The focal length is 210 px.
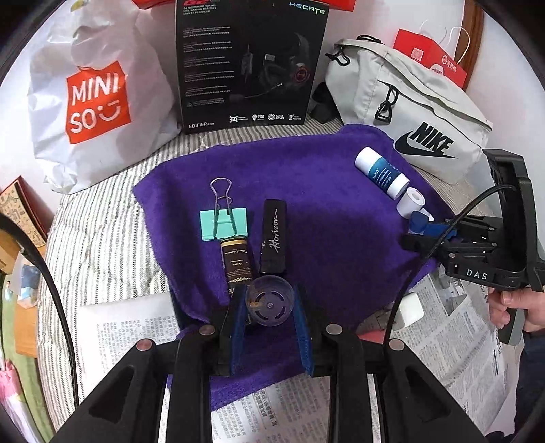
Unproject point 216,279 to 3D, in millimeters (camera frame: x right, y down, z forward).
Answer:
(-44, 35, 166)

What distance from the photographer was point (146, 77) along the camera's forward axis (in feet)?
0.506

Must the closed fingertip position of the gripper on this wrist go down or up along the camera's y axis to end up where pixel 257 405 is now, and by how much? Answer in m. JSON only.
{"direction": "down", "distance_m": 0.090}

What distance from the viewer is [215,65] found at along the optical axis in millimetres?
207

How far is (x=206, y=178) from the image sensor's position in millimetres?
211

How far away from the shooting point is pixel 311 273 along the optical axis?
0.177 metres

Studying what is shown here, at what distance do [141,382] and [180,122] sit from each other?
0.343 m

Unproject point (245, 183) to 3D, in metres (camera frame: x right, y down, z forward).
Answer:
(-0.026, -0.060, 0.228)

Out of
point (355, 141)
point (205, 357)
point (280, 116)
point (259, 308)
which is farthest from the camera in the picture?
point (280, 116)

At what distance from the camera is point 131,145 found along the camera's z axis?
21.0cm

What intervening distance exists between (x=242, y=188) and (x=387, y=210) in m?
0.179

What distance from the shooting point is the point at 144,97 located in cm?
17.2

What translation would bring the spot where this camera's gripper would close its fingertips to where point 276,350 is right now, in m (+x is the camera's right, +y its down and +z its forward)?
(0.006, 0.049, 0.008)

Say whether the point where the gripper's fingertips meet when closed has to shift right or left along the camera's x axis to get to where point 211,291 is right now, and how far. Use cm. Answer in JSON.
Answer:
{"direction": "left", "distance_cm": 4.6}

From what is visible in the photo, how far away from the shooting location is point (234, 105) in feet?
0.892

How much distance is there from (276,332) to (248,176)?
0.166 m

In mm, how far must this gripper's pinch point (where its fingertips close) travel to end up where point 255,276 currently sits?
41

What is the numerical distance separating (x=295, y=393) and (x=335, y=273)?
0.353 ft

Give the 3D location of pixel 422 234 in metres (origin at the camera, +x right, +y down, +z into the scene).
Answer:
(0.171, -0.003, 0.189)

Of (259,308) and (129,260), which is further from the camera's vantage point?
(129,260)

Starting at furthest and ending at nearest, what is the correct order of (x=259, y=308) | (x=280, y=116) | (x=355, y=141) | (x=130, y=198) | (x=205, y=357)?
(x=280, y=116) → (x=355, y=141) → (x=130, y=198) → (x=259, y=308) → (x=205, y=357)

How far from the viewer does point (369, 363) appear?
0.200 ft

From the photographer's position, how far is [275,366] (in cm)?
13.2

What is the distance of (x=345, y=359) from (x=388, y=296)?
13.9cm

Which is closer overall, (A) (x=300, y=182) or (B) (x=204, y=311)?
(B) (x=204, y=311)

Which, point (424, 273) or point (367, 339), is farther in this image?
point (424, 273)

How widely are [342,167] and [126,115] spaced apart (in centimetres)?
28.1
